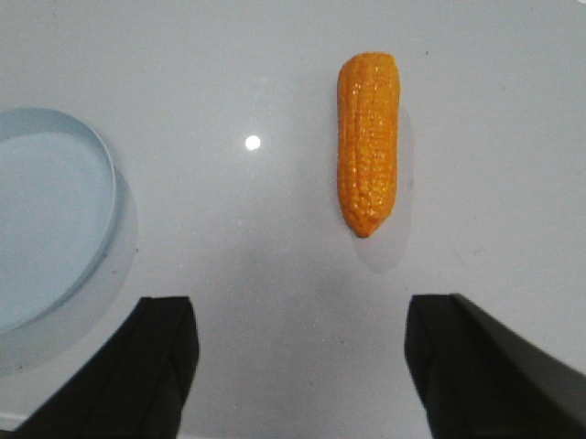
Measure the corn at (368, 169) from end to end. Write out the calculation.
True size ~ 12.8 cm
Opposite edges: (368, 52), (368, 235)
Size in the image = 235 - 52 = 183 px
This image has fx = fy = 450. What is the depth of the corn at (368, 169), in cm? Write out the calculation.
Depth = focal length * true size / size in the image = 450 * 12.8 / 183 = 31.5 cm
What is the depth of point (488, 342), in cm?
8.9
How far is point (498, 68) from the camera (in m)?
0.346
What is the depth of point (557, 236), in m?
0.293
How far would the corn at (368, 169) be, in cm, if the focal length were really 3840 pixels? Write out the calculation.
Depth = focal length * true size / size in the image = 3840 * 12.8 / 183 = 268.6 cm
